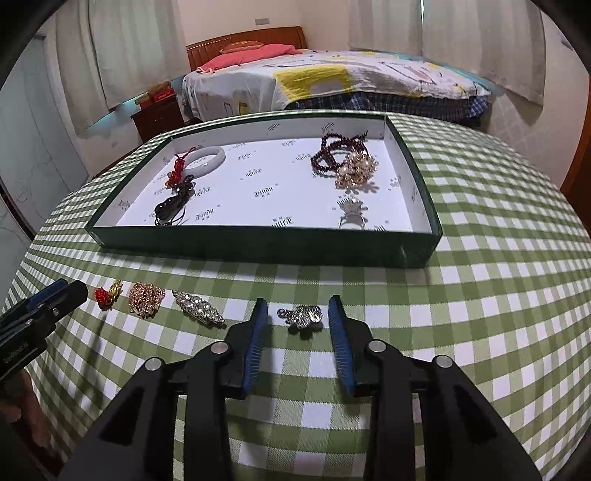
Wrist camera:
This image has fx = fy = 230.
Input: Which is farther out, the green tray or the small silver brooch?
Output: The green tray
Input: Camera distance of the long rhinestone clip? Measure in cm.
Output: ~13 cm
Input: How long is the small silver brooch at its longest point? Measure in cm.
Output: ~2 cm
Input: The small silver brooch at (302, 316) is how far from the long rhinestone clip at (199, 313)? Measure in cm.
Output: ~6 cm
